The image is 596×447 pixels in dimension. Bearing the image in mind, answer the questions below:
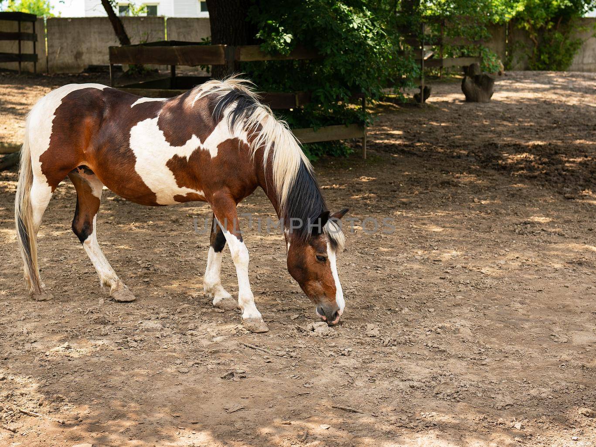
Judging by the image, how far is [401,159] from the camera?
1022 cm

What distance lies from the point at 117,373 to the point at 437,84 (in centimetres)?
1564

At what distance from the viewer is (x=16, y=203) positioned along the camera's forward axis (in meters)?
4.98

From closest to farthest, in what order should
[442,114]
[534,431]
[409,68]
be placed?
[534,431], [409,68], [442,114]

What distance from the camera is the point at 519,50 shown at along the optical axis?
2077 centimetres

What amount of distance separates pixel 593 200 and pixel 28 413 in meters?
6.77

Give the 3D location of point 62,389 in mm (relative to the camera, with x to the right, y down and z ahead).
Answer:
(-1328, 933, 3695)

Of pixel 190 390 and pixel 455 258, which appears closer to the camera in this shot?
pixel 190 390

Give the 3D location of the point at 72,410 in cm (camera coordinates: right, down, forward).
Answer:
(-120, 99, 348)

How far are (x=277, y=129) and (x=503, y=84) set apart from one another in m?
14.1

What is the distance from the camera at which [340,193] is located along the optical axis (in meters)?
8.25

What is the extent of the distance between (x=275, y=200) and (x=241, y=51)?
4.44 meters

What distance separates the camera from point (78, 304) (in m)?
4.94

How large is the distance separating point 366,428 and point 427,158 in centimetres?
738

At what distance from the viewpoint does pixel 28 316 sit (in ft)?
15.3

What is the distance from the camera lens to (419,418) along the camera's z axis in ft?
11.3

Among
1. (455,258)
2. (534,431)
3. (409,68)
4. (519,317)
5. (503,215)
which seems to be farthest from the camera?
(409,68)

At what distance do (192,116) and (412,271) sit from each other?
2332 millimetres

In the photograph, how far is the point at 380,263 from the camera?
233 inches

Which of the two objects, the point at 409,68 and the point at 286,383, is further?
the point at 409,68

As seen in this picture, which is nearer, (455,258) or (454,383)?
(454,383)

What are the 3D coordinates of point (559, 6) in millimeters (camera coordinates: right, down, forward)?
(8019, -6657, 20234)

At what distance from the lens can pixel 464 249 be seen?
6.27 m
